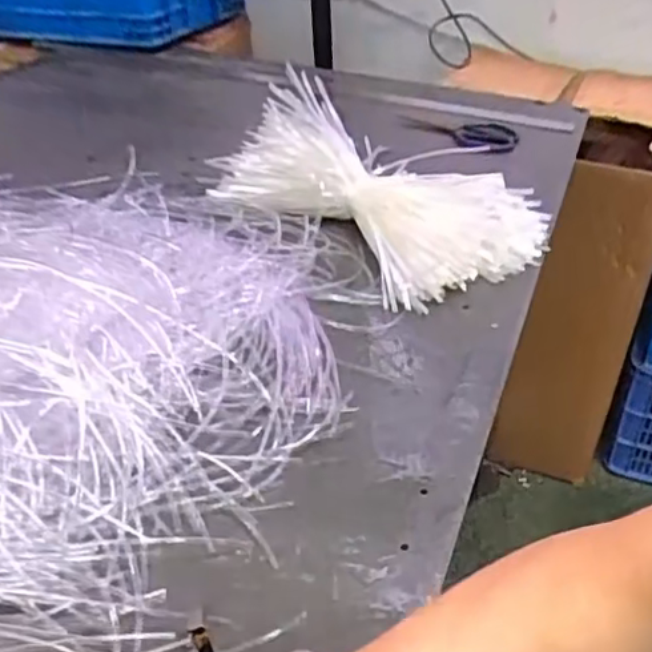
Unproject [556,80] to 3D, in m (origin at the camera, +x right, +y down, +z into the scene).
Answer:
(0.452, -0.472, 1.518)

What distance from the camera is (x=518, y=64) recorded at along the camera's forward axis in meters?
1.58

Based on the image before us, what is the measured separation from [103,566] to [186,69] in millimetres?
1124

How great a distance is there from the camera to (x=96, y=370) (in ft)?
2.00

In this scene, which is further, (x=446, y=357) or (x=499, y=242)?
(x=499, y=242)

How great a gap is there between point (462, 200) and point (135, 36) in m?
0.93

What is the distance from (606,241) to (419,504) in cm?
80.4

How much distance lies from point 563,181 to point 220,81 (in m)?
0.63

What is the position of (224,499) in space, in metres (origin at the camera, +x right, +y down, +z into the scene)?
(-0.080, 0.140, 0.608)

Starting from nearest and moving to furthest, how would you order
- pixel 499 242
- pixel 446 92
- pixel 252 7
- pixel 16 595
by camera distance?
pixel 16 595, pixel 499 242, pixel 446 92, pixel 252 7

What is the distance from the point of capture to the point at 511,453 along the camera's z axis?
1.58 m

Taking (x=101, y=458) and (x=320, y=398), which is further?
(x=320, y=398)

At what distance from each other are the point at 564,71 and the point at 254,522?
1274 mm

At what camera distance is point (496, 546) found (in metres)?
1.50

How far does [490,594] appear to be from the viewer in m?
0.33

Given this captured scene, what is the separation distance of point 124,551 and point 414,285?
42.8 cm

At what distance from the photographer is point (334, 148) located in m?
0.98

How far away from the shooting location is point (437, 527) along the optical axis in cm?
60.3

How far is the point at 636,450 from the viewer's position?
5.097ft

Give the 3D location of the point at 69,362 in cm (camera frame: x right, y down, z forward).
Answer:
(-19.4, 3.1, 61.2)

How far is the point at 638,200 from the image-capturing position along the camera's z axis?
3.968ft

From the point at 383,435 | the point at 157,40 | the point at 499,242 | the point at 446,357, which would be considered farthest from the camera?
the point at 157,40

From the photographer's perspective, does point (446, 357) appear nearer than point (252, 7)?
Yes
